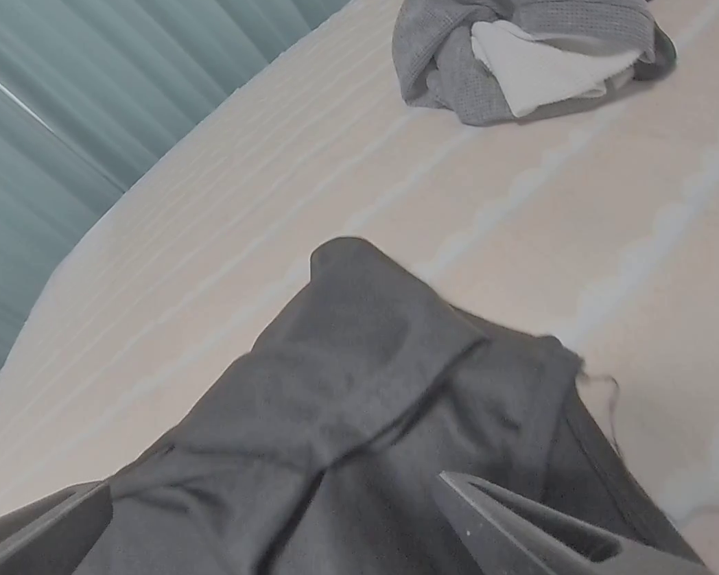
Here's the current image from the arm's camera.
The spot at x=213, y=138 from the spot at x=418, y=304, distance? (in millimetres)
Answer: 729 mm.
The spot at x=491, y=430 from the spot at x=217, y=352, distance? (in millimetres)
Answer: 191 mm.
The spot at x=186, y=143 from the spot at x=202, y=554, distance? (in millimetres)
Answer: 977 mm.
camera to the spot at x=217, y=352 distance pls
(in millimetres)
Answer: 242 mm.
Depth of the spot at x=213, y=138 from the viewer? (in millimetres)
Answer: 696 mm.
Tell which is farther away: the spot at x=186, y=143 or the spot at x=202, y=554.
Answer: The spot at x=186, y=143.
